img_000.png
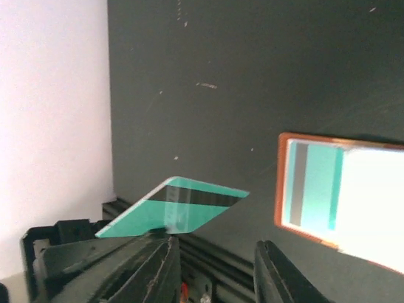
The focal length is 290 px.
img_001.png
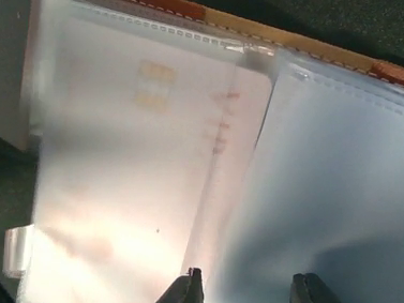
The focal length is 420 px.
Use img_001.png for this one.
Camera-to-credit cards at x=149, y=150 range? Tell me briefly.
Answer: 4.1 inches from the camera.
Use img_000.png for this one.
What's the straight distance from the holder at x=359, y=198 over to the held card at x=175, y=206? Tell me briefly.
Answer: roughly 7.0 inches
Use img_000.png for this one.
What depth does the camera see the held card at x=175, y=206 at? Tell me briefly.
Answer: It's 6.0 inches away.
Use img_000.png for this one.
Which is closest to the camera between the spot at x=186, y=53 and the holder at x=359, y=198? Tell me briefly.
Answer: The holder at x=359, y=198, I think.
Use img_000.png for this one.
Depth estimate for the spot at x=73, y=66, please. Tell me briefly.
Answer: Looks like 25.6 inches.
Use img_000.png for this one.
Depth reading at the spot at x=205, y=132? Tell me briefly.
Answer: I'd estimate 16.0 inches.
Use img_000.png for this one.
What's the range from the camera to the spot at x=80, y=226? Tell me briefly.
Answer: Depth: 9.3 inches.
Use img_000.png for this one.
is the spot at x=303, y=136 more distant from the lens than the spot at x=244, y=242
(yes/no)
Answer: No
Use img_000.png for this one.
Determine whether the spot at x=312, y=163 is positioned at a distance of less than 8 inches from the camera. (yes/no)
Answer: No
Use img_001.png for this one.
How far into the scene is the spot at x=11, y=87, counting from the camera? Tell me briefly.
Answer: Maybe 8.0 inches.
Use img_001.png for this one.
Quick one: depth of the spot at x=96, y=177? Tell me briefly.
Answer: 4.4 inches or so.
